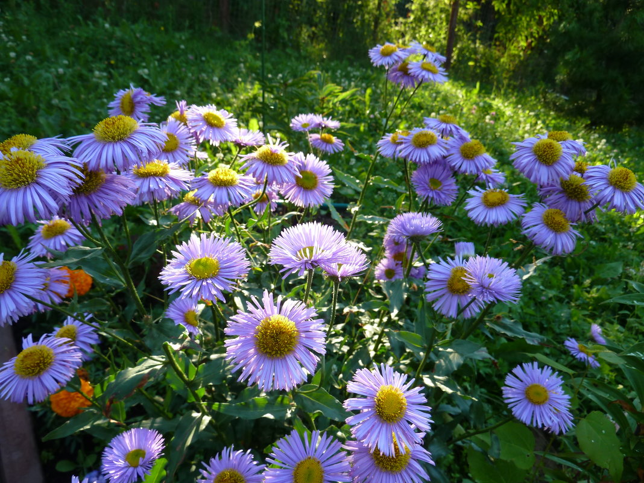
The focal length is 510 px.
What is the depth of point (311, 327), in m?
0.232
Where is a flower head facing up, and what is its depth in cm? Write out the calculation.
Position in the image: (275, 342)
Endpoints: (227, 352), (323, 333)
Apparent size = sqrt((323 - 227)^2 + (352 - 333)^2) = 98 px
True size ≈ 4.4 cm
Depth = focal length * true size / apparent size = 510 * 4.4 / 98 = 22.9 cm
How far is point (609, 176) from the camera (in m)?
0.320
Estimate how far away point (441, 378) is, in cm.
31.2
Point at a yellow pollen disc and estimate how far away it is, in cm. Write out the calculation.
Position in the image: (276, 336)
Endpoints: (257, 348), (294, 325)
Apparent size = sqrt((294 - 257)^2 + (348 - 325)^2) = 44 px
True size ≈ 1.9 cm
Depth = focal length * true size / apparent size = 510 * 1.9 / 44 = 22.0 cm
